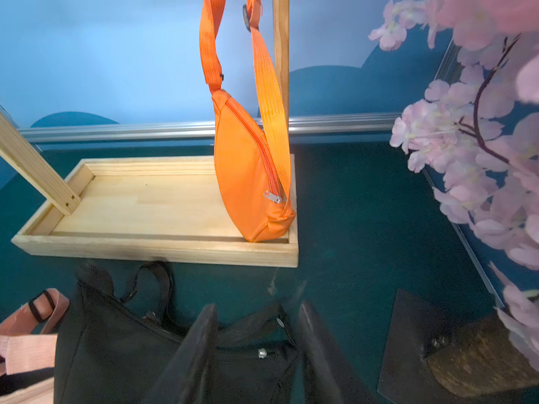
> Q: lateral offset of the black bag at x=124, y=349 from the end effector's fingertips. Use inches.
Left: 7 inches.
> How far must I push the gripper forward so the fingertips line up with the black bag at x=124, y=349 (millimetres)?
126 millimetres.
